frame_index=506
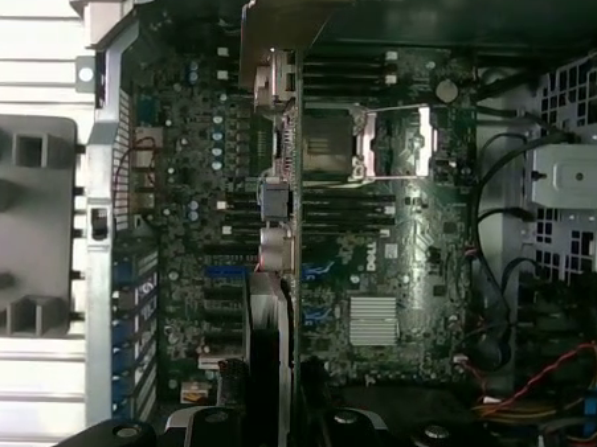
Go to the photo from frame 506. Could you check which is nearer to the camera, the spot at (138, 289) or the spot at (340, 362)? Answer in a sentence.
That would be the spot at (138, 289).
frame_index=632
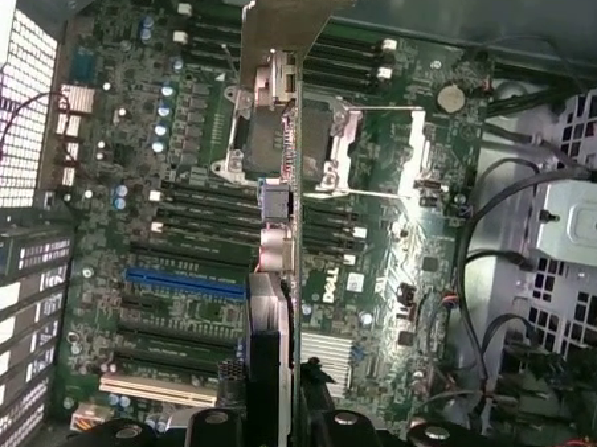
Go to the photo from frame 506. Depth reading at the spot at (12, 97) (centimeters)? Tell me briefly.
Maybe 46.5 centimetres.
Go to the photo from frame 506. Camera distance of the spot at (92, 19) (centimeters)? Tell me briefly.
Looks like 31.1 centimetres.
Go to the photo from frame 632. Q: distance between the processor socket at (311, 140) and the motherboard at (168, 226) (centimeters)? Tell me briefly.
Roughly 12.2 centimetres in a straight line.
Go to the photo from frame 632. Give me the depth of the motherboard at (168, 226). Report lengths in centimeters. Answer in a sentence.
That's 37.4 centimetres.
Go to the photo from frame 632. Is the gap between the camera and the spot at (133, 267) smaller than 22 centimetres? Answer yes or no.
No.
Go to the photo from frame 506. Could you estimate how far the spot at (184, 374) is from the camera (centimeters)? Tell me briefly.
Around 47.2 centimetres.
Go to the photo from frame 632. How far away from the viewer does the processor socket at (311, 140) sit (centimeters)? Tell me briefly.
Estimated at 38.5 centimetres.
